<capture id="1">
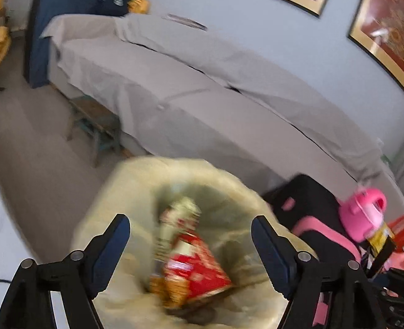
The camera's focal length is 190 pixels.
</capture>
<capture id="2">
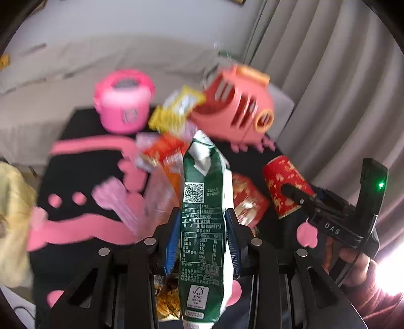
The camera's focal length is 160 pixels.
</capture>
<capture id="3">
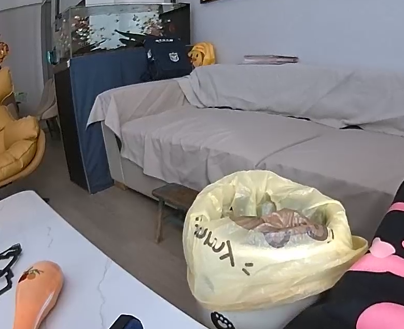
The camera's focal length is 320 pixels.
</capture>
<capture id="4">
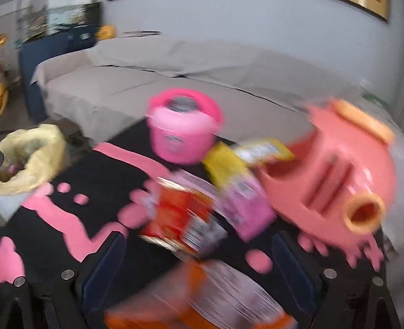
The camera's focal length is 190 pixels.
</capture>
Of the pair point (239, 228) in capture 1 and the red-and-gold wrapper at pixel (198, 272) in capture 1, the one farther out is point (239, 228) in capture 1.
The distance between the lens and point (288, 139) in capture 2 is 63.8 centimetres.
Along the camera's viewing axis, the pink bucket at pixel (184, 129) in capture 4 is 28.6 centimetres out.
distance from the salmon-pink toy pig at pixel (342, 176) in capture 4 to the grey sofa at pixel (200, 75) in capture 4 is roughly 111.1 centimetres
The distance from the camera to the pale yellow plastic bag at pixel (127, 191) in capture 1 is 17.0 centimetres.
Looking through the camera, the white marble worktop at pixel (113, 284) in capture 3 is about 52.2 centimetres away.
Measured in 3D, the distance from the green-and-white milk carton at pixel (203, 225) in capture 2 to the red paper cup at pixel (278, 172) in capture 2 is 17.2 centimetres.
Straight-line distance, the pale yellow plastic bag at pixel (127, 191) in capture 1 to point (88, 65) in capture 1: 97.3 centimetres.
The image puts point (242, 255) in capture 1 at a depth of 22.3 centimetres.
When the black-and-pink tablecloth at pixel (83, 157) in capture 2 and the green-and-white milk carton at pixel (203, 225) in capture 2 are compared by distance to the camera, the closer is the green-and-white milk carton.
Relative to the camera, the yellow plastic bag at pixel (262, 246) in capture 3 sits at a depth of 36.3 centimetres.
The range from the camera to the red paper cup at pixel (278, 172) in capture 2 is 22.6 centimetres.
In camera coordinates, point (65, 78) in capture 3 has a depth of 191.4 centimetres.
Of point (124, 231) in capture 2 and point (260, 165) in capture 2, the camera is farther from point (260, 165) in capture 2.
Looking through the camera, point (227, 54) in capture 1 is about 105.2 centimetres away.
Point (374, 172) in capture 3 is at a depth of 83.3 centimetres.
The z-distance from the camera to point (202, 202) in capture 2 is 11.8 centimetres.
